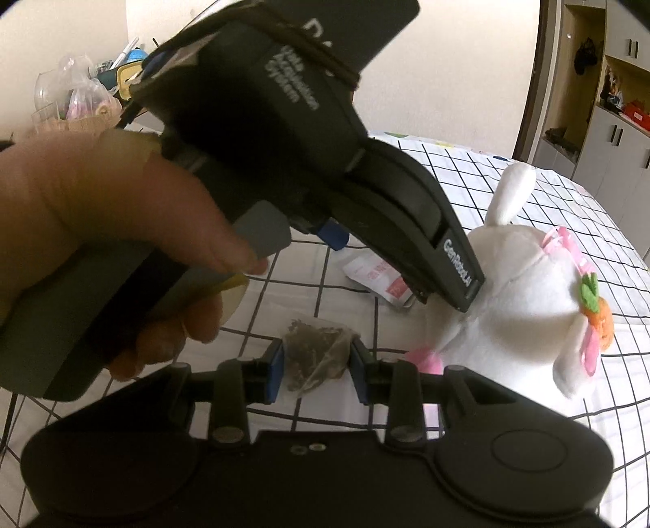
Of the packet at (370, 270) and the rabbit at (524, 293), the lower depth value goes to the rabbit.
Of the surface at (390, 187) and the surface at (410, 143), the lower depth value goes to the surface at (390, 187).
Of the surface at (203, 293) and the surface at (315, 307), the lower depth value goes to the surface at (203, 293).
Of the surface at (515, 398) and the surface at (190, 322), the lower depth value goes to the surface at (515, 398).
In camera coordinates, the surface at (355, 193) has a depth of 8.1 cm.
The straight-line distance between the rabbit at (524, 293) and the packet at (370, 270) is 12.8 cm.
